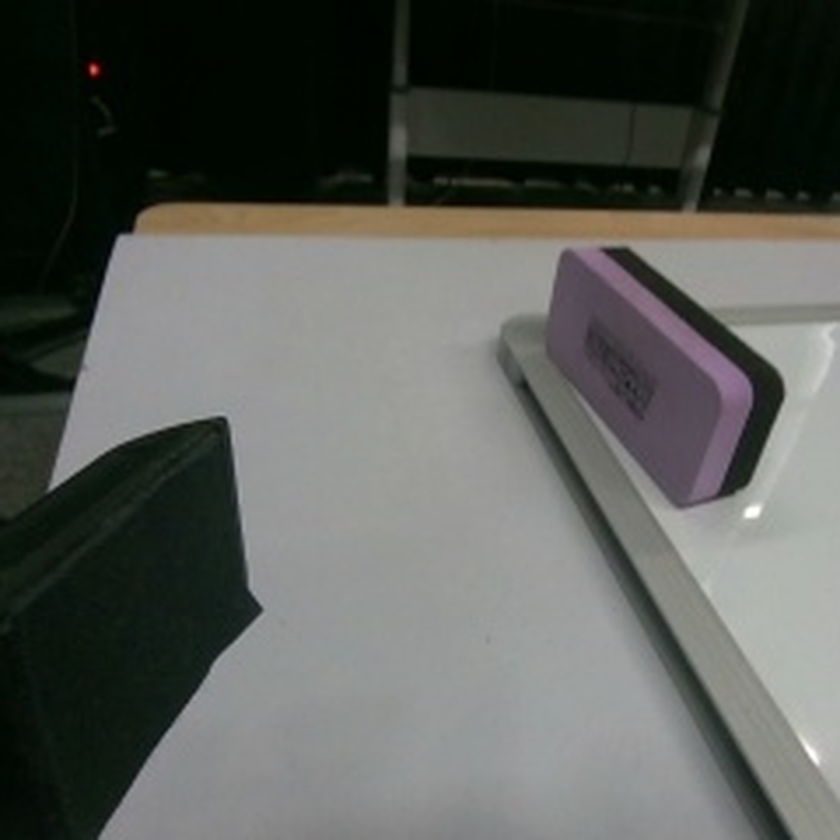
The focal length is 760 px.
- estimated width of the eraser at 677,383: 0.057m.
